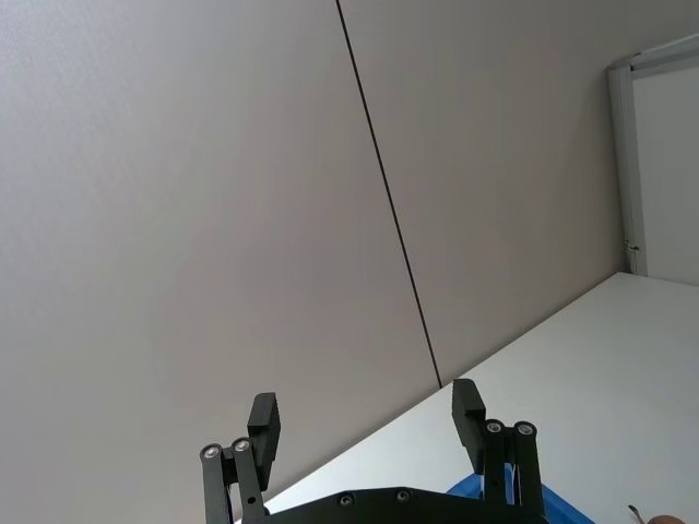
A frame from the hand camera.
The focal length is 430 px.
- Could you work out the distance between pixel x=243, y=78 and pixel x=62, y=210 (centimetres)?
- It's about 21.5 cm.
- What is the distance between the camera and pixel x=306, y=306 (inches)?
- The camera is 20.1 in from pixel x=306, y=306.
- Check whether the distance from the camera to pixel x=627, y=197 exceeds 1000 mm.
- No
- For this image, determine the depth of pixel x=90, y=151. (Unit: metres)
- Looks like 0.390 m.
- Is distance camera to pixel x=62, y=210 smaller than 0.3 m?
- No
